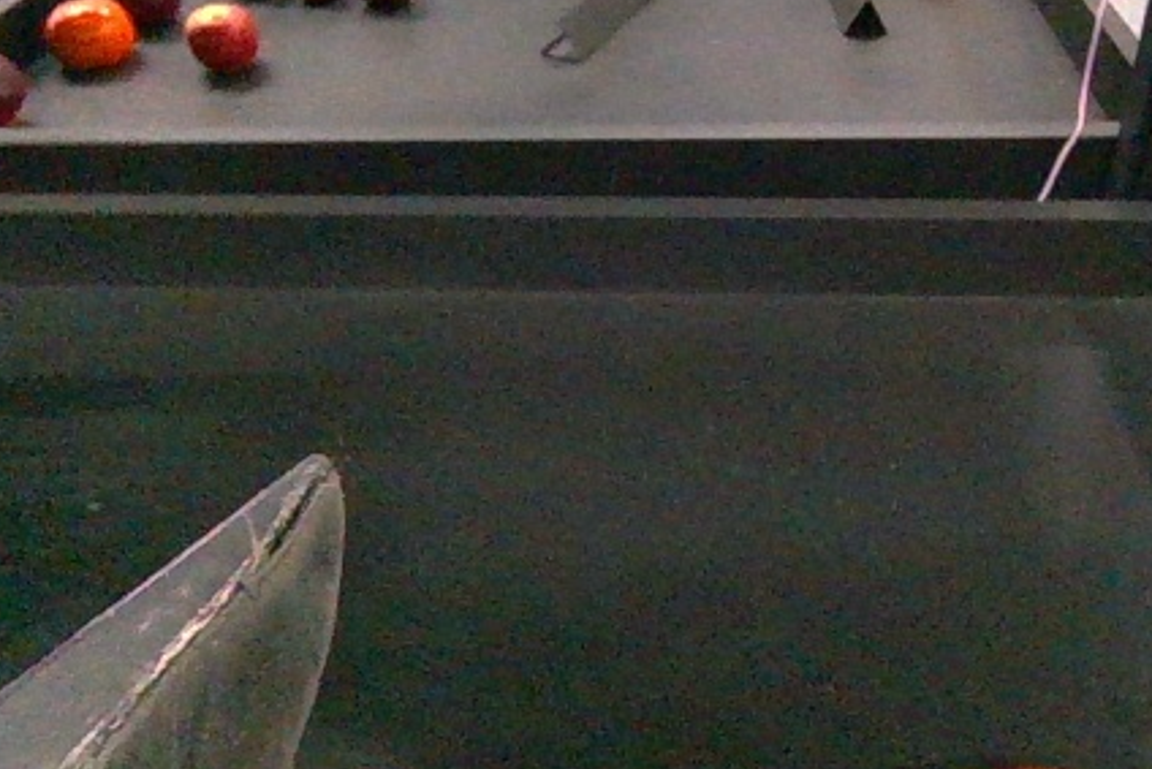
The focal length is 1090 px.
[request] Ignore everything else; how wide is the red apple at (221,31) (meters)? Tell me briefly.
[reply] The real width of the red apple at (221,31) is roughly 0.066 m.
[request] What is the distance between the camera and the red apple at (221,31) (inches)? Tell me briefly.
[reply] The z-distance from the camera to the red apple at (221,31) is 41.4 in.
